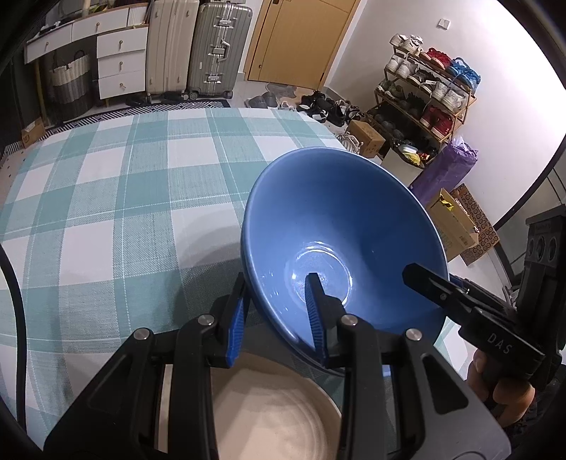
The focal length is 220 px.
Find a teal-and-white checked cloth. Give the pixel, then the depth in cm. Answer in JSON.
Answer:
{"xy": [116, 183], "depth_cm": 25.7}

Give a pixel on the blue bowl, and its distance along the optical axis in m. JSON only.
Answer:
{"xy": [339, 226], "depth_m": 0.216}

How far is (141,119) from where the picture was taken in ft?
1.197

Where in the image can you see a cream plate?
(276, 413)

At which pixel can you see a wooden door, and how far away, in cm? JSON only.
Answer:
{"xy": [301, 39], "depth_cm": 185.5}

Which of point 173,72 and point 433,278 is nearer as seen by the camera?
point 433,278

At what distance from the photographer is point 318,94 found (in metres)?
2.111

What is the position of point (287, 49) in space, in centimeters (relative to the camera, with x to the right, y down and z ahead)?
(12.9, -200.1, 194.2)

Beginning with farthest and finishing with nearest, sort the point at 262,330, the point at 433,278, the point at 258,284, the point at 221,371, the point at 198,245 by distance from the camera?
the point at 198,245 → the point at 262,330 → the point at 221,371 → the point at 433,278 → the point at 258,284

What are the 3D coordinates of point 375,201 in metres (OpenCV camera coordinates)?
(0.102, -0.021, 0.207)

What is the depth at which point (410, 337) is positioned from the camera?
64 millimetres

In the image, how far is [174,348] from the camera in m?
0.066

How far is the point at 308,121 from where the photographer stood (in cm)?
53.4

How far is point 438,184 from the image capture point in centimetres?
131.7

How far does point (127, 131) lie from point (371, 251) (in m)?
0.468

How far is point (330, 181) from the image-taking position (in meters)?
0.200

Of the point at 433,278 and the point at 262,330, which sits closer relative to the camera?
the point at 433,278

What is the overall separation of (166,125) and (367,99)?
2.416 metres

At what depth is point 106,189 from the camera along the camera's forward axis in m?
0.245

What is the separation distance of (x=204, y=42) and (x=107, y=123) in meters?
1.421

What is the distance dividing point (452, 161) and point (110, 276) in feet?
5.984

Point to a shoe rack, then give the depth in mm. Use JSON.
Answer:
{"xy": [428, 92], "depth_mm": 1174}
